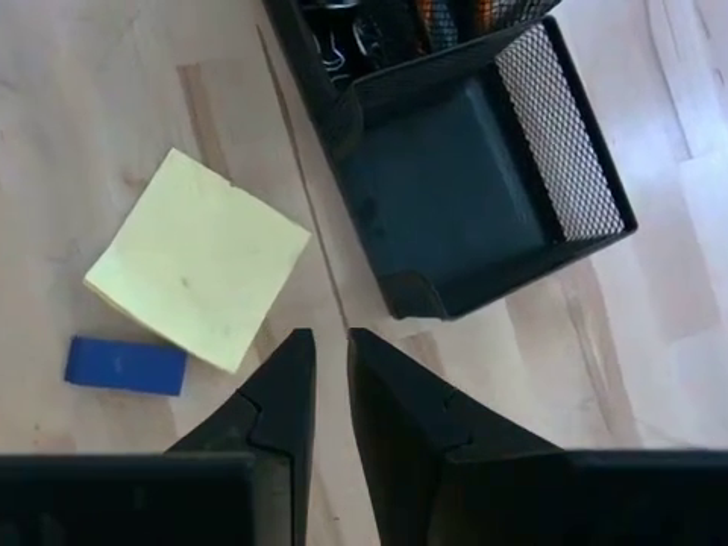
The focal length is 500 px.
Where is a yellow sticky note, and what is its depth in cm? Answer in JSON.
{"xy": [196, 264], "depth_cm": 22.4}
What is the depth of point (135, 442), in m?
0.217
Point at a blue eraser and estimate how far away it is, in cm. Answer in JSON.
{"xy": [108, 364], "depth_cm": 21.0}
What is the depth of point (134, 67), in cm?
22.8
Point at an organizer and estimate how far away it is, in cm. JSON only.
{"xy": [486, 199], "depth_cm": 25.6}
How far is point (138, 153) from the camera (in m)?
0.226
